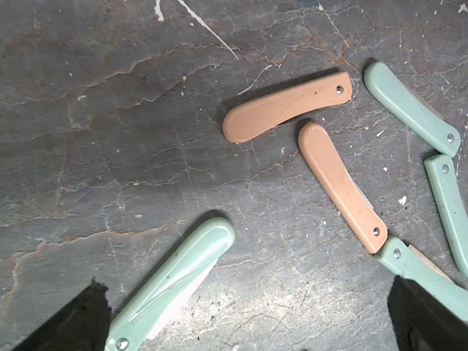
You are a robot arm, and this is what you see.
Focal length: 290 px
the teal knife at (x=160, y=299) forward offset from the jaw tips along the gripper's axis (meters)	0.053
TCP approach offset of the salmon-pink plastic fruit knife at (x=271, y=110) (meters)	0.120
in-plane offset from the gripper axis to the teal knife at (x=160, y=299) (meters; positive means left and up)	(+0.054, -0.072)
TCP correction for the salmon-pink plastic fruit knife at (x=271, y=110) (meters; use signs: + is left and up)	(-0.013, +0.014)
